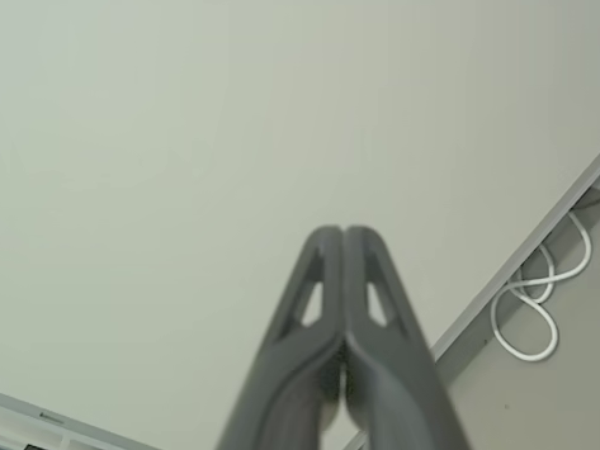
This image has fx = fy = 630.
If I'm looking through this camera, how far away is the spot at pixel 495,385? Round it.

85cm

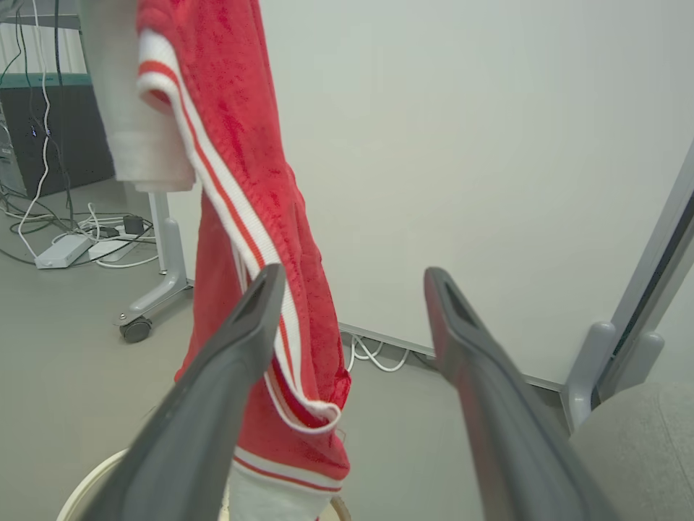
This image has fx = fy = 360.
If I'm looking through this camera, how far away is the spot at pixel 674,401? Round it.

33cm

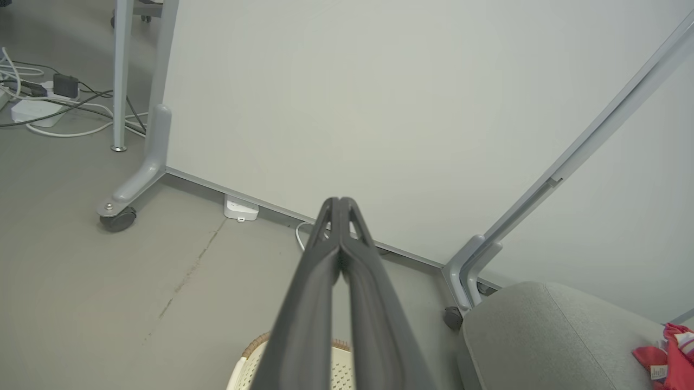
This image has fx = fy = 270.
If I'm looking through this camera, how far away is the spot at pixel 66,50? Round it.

107cm

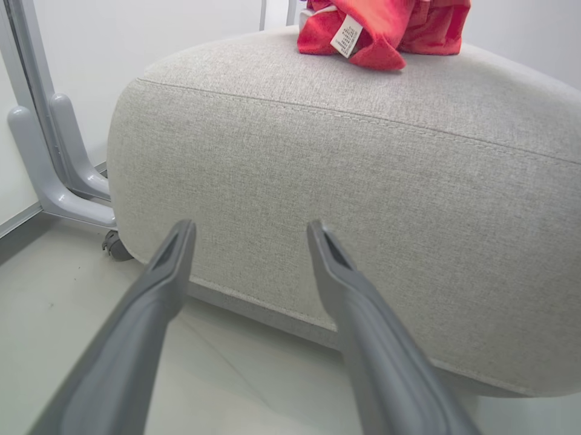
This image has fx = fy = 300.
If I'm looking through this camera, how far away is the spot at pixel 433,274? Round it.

25cm

